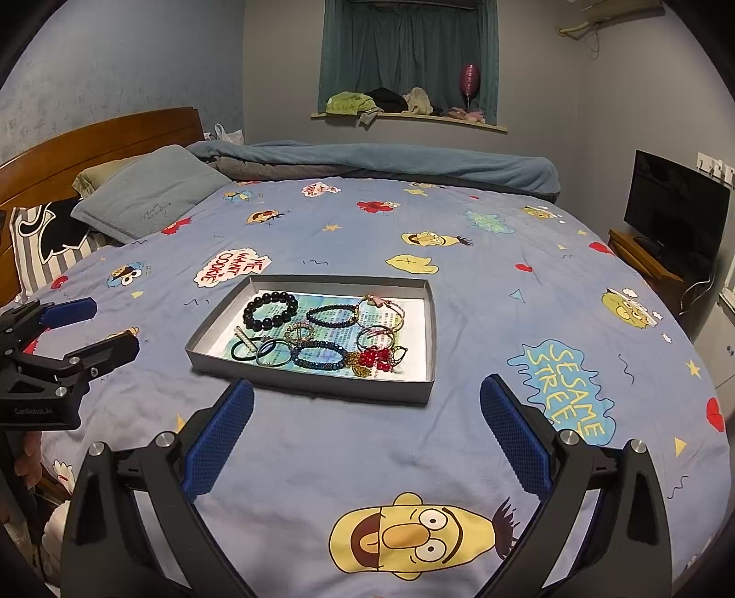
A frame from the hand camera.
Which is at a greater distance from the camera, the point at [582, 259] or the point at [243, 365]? the point at [582, 259]
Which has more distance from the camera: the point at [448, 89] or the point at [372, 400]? the point at [448, 89]
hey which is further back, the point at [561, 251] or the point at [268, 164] the point at [268, 164]
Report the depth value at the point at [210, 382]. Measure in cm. 29.4 centimeters
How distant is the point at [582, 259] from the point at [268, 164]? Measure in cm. 129.6 centimeters
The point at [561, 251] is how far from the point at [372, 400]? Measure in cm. 61.4 centimeters
